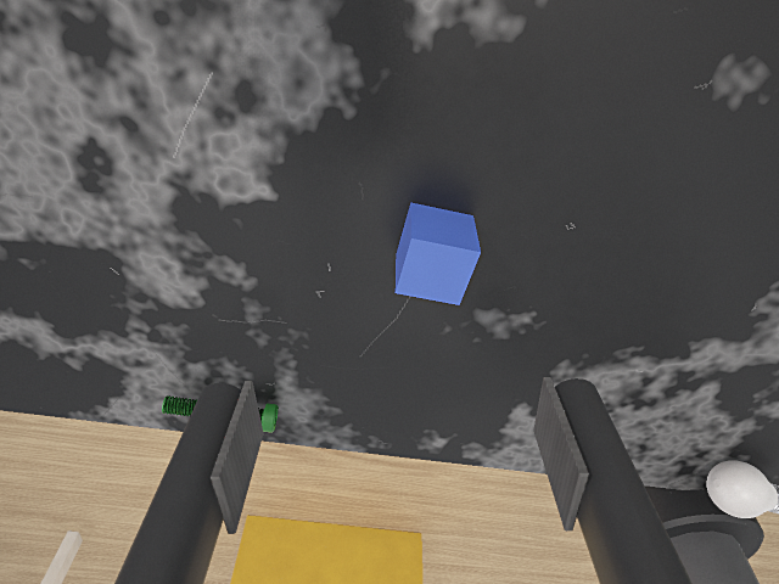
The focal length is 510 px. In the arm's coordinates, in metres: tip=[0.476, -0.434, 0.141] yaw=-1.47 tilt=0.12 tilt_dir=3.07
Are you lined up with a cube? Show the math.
Cube: at (436, 254)
Spot straight below the gripper: (399, 228)
Offset right in the picture ~ 0.014 m
Offset up in the picture ~ 0.005 m, ignoring height (the point only appears below the landing spot because of the viewpoint)
Picture right, in the arm's axes = (cos(yaw), sin(yaw)) = (cos(-1.47), sin(-1.47)) = (0.101, -0.995)
Picture up, in the arm's axes = (-sin(yaw), cos(yaw)) = (0.995, 0.101)
Move = offset right * picture right + offset up * picture up = 0.014 * (0.101, -0.995) + 0.005 * (0.995, 0.101) = (0.006, -0.013) m
Target = tip + move = (0.476, -0.434) + (0.006, -0.013) = (0.482, -0.447) m
Distance to move = sqrt(0.006**2 + (-0.013)**2) = 0.014 m
Lined up (within 0.02 m)? 0.014 < 0.02, so yes
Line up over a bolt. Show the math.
Bolt: at (188, 405)
Spot straight below the gripper: (399, 228)
Offset right in the picture ~ -0.116 m
Offset up in the picture ~ -0.107 m
Picture right, in the arm's axes = (cos(yaw), sin(yaw)) = (cos(-1.47), sin(-1.47)) = (0.101, -0.995)
Picture up, in the arm's axes = (-sin(yaw), cos(yaw)) = (0.995, 0.101)
Move = offset right * picture right + offset up * picture up = -0.116 * (0.101, -0.995) + (-0.107) * (0.995, 0.101) = (-0.118, 0.105) m
Target = tip + move = (0.476, -0.434) + (-0.118, 0.105) = (0.358, -0.329) m
Distance to move = sqrt((-0.118)**2 + 0.105**2) = 0.158 m
Lined up to begin with (within 0.02 m)? 0.158 >= 0.02, so no
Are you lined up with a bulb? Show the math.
Bulb: at (741, 489)
Spot straight below the gripper: (399, 228)
Offset right in the picture ~ 0.195 m
Offset up in the picture ~ -0.161 m
Picture right, in the arm's axes = (cos(yaw), sin(yaw)) = (cos(-1.47), sin(-1.47)) = (0.101, -0.995)
Picture up, in the arm's axes = (-sin(yaw), cos(yaw)) = (0.995, 0.101)
Move = offset right * picture right + offset up * picture up = 0.195 * (0.101, -0.995) + (-0.161) * (0.995, 0.101) = (-0.141, -0.210) m
Target = tip + move = (0.476, -0.434) + (-0.141, -0.210) = (0.335, -0.644) m
Distance to move = sqrt((-0.141)**2 + (-0.210)**2) = 0.253 m
Lined up (within 0.02 m)? 0.253 >= 0.02, so no
